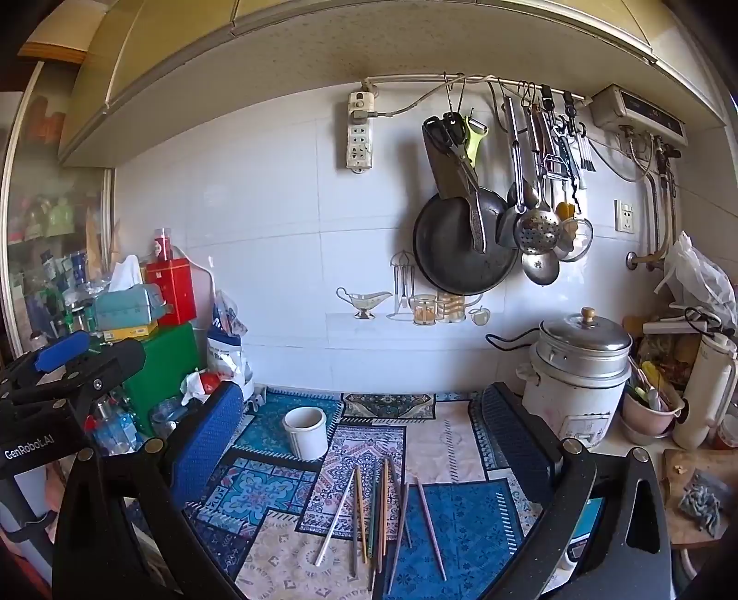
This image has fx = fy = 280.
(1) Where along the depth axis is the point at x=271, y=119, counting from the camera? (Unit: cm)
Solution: 60.8 centimeters
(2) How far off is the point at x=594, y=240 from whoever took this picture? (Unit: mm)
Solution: 542 millimeters
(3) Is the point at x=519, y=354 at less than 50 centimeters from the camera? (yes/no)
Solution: No
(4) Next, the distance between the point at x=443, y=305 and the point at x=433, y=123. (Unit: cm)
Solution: 41.2 centimeters
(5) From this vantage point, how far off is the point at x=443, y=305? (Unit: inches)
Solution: 25.8 inches
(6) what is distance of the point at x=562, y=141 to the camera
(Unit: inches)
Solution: 16.7 inches
